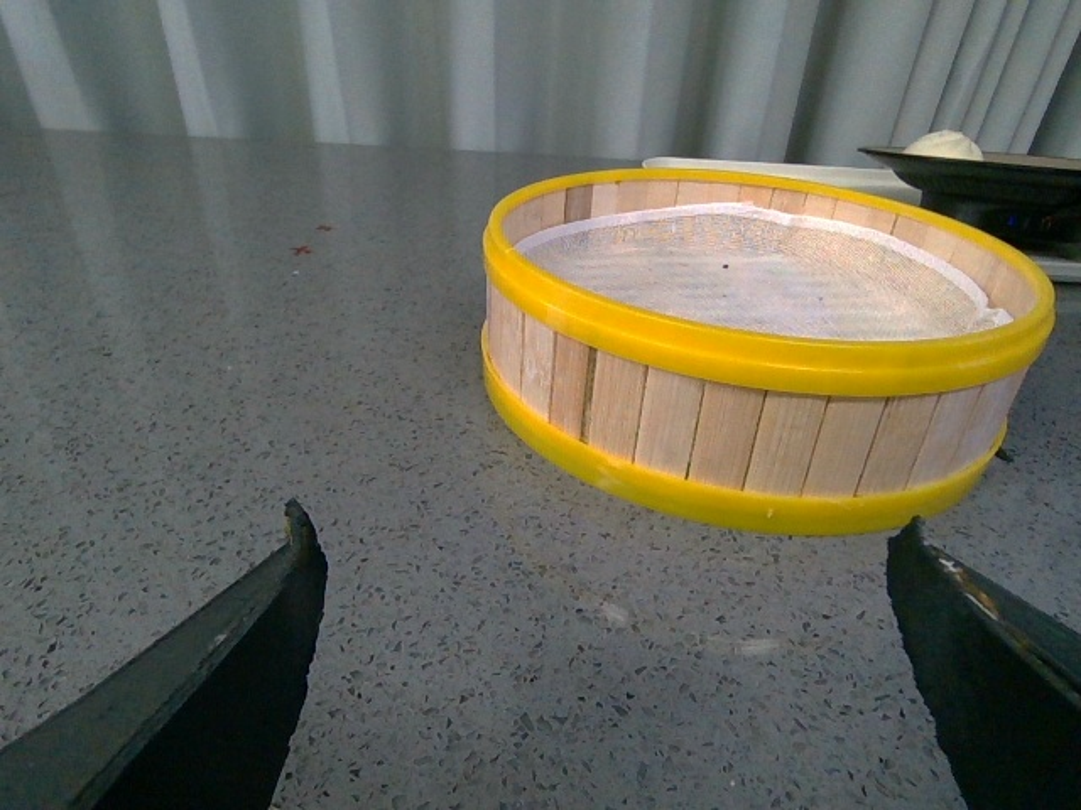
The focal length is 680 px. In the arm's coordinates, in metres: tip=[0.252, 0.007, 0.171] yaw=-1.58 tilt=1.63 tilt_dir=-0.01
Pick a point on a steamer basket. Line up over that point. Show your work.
Steamer basket: pixel (737, 429)
Where the gripper would land: below the image
Offset right in the image ≈ 0.051 m
Offset up in the image ≈ 0.095 m
Image right, in the arm's axes = (cos(yaw), sin(yaw)) = (cos(-1.58), sin(-1.58)) = (-0.009, -1.000)
Image up, in the arm's axes = (-sin(yaw), cos(yaw)) = (1.000, -0.009)
Move = offset right * image right + offset up * image up = 0.051 * (-0.009, -1.000) + 0.095 * (1.000, -0.009) = (0.095, -0.052) m
Target = tip + move = (0.252, 0.007) + (0.095, -0.052) = (0.347, -0.045) m
Length of the move = sqrt(0.095^2 + (-0.052)^2) = 0.108 m
Lined up to begin with (within 0.02 m)? 0.108 >= 0.02, so no
